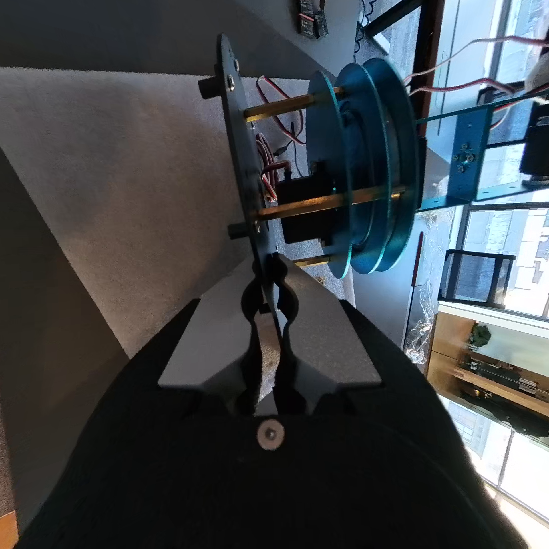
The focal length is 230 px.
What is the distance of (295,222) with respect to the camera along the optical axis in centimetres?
14.7

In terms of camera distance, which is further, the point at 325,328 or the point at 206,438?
the point at 325,328

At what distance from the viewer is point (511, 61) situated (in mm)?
2513

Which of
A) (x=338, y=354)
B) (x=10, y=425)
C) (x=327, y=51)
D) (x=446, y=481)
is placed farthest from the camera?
(x=327, y=51)

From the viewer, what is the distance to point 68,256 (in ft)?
0.483

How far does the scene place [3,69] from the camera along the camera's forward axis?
12.0 centimetres

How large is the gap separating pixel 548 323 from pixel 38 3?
147.42 inches

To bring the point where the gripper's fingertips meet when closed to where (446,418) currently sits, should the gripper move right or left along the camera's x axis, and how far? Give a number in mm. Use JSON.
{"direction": "right", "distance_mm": 44}

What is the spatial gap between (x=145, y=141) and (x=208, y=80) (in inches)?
3.73

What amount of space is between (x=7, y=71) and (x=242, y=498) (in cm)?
21.4

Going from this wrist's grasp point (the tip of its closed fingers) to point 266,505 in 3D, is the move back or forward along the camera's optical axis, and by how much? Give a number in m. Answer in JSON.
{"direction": "back", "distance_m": 0.112}

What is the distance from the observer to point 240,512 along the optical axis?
4.0cm

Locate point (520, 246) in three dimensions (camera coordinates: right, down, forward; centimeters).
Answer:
(272.2, -31.2, 254.8)

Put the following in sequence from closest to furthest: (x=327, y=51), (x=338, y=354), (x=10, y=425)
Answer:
(x=338, y=354) → (x=10, y=425) → (x=327, y=51)

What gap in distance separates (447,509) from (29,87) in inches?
9.22

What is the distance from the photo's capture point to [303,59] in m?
0.232

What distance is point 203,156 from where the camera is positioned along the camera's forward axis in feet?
0.615

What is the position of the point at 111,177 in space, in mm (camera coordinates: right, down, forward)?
(-109, -65, 154)

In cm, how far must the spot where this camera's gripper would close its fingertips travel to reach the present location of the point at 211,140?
11.5

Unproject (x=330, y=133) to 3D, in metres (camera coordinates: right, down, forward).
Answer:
(0.029, -0.073, 0.119)

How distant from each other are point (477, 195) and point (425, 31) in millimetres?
1716

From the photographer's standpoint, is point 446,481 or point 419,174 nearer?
point 446,481

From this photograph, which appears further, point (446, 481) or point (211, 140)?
point (211, 140)

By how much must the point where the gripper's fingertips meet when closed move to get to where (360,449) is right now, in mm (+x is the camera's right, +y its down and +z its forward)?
(19, 50, -105)

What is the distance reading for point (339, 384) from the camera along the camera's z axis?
6.4 centimetres

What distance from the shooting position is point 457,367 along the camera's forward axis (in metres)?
2.907

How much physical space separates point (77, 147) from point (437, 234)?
60.9 centimetres
